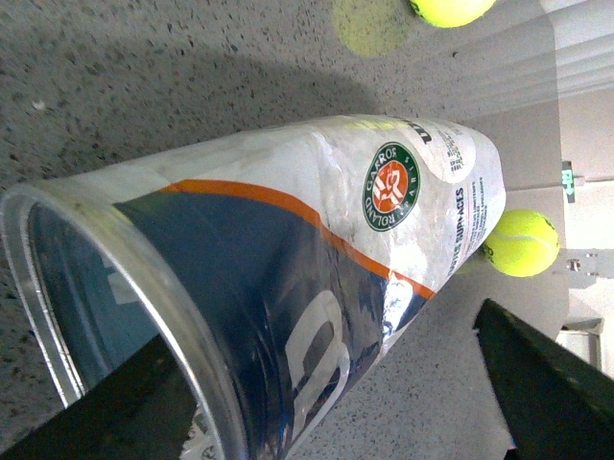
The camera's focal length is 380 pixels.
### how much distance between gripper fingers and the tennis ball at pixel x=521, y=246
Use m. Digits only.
0.318

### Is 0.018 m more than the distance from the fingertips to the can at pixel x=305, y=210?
Nope

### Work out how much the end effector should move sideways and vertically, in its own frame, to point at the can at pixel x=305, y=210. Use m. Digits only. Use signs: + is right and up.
-0.009, 0.028

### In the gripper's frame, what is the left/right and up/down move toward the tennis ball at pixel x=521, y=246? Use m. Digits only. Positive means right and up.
0.192, -0.117

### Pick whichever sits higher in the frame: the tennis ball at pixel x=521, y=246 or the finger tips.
The tennis ball at pixel x=521, y=246

